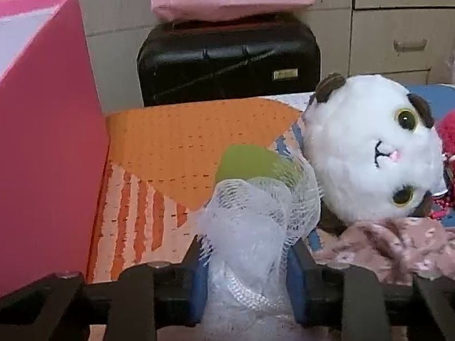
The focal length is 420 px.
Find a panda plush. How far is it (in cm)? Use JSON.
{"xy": [374, 151], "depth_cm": 17.1}
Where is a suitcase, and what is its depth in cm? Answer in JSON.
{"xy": [228, 61], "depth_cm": 76.7}
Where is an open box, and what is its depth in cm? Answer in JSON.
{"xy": [26, 117], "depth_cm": 13.7}
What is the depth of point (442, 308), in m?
0.077
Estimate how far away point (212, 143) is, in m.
0.278
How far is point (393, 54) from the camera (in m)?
1.071
